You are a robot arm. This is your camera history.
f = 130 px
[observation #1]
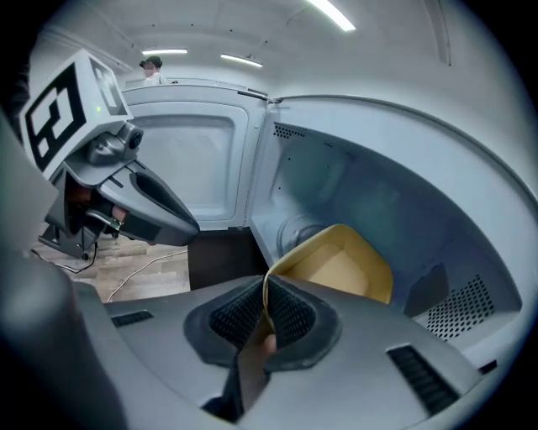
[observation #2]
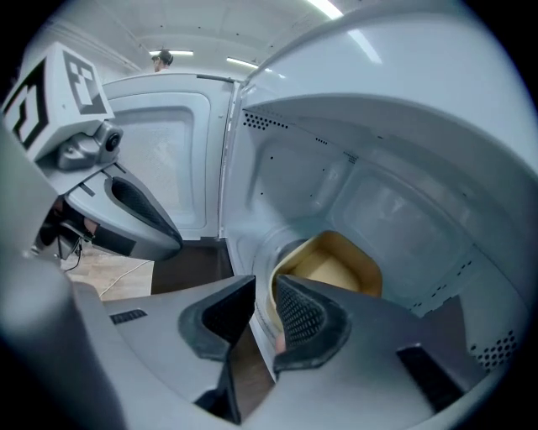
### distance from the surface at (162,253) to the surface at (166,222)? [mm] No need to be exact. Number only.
35

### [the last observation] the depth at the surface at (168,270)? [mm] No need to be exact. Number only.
168

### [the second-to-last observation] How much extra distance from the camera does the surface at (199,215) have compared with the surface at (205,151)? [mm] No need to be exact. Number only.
58

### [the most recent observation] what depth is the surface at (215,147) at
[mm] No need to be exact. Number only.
137

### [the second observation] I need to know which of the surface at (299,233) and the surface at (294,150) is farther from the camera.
surface at (299,233)

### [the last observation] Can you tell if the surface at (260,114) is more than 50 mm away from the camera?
Yes.

